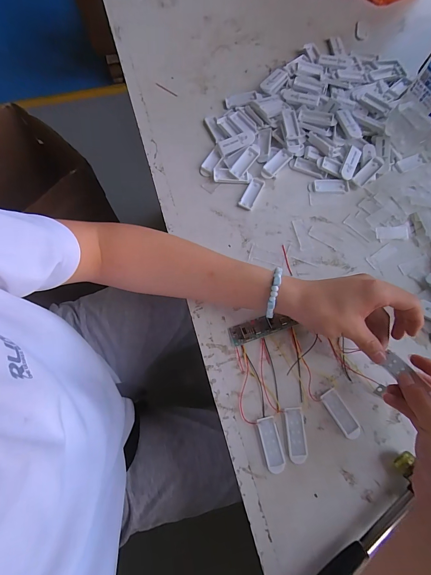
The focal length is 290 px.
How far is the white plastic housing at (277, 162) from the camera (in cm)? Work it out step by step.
Opposite edges: (288, 151), (263, 177)
Real span ≈ 5.4 cm
Apparent span = √((288 - 263)² + (177 - 151)²) = 36 px
Distance = focal length × real span / apparent span = 290 × 5.4 / 36 = 43.5 cm
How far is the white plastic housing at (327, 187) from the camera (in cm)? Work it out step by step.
Opposite edges: (312, 186), (346, 186)
Real span ≈ 5.1 cm
Apparent span = 346 - 312 = 34 px
Distance = focal length × real span / apparent span = 290 × 5.1 / 34 = 43.5 cm
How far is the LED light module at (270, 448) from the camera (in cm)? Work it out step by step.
Opposite edges: (264, 417), (278, 474)
Real span ≈ 6.6 cm
Apparent span = √((278 - 264)² + (474 - 417)²) = 59 px
Distance = focal length × real span / apparent span = 290 × 6.6 / 59 = 32.4 cm
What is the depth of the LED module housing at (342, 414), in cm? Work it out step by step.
Opposite edges: (326, 391), (357, 438)
Real span ≈ 6.6 cm
Apparent span = √((357 - 326)² + (438 - 391)²) = 56 px
Distance = focal length × real span / apparent span = 290 × 6.6 / 56 = 34.2 cm
